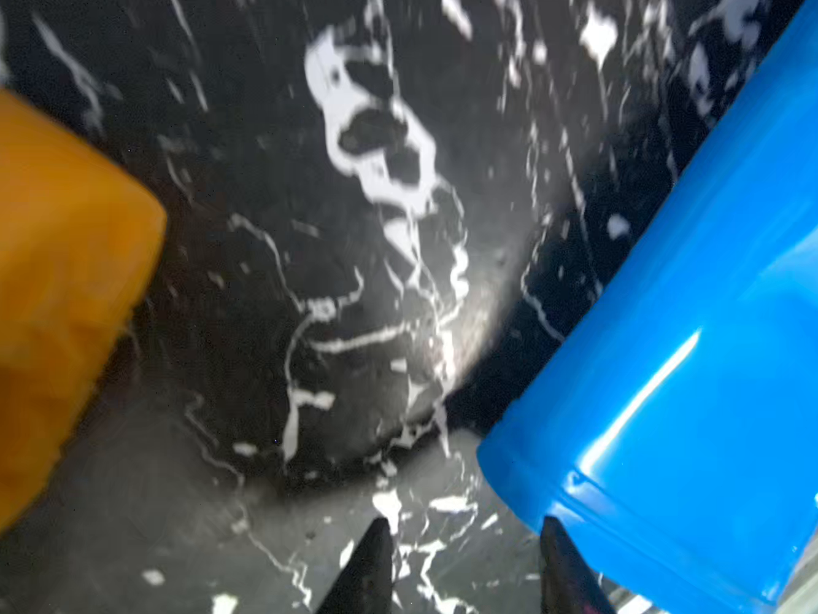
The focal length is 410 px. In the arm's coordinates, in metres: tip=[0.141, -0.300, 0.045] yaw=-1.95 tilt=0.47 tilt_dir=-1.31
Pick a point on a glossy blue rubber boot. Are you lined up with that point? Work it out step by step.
Glossy blue rubber boot: at (683, 433)
Spot straight below the gripper: (428, 466)
Gap right in the picture ≈ 0.059 m
Gap up in the picture ≈ 0.016 m
Picture right, in the arm's axes = (cos(yaw), sin(yaw)) = (cos(-1.95), sin(-1.95)) = (-0.370, -0.929)
Picture up, in the arm's axes = (-sin(yaw), cos(yaw)) = (0.929, -0.370)
Move = gap right · picture right + gap up · picture up = 0.059 · (-0.370, -0.929) + 0.016 · (0.929, -0.370) = (-0.007, -0.061) m
Goal = tip + move = (0.141, -0.300) + (-0.007, -0.061) = (0.134, -0.361) m
Length of the move = √((-0.007)² + (-0.061)²) = 0.061 m
Lined up (within 0.02 m)? 0.061 ≥ 0.02, so no
